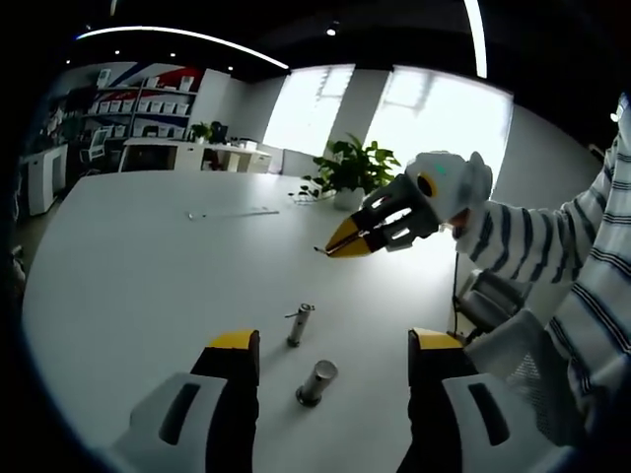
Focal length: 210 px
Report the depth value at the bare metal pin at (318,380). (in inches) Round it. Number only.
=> 6
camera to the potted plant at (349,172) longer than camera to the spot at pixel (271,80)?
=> no
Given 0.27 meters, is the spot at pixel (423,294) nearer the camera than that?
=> no
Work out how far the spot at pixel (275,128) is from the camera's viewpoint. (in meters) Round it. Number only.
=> 3.68
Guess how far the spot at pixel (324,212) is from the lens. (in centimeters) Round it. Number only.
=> 82
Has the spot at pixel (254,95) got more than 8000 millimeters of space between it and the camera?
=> no
